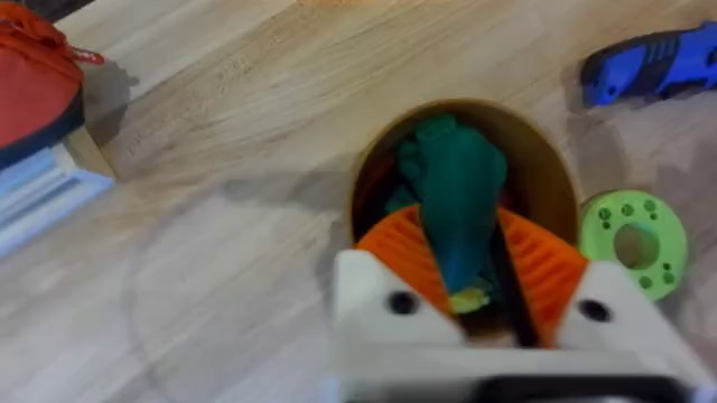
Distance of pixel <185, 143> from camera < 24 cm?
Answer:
no
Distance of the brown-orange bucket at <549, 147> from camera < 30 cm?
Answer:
yes
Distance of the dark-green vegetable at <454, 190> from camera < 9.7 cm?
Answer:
no
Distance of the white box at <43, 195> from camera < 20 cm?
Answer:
no
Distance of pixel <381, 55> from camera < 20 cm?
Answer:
no
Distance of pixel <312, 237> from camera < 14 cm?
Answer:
no
